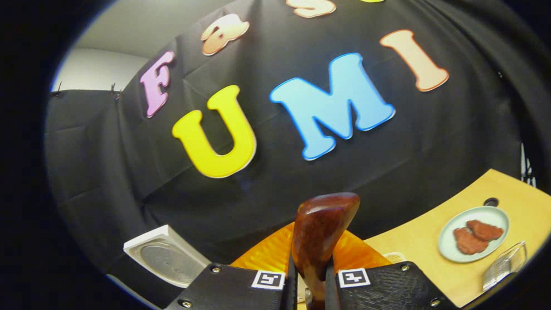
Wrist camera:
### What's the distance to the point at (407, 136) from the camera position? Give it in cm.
That's 45.8 cm.

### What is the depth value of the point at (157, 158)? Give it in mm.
Estimated at 709 mm.

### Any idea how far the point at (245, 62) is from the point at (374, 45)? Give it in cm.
Close to 47.5 cm.

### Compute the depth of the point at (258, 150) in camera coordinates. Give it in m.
0.595 m or so.

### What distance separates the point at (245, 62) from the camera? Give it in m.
0.568 m.

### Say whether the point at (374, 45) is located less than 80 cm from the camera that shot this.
Yep.

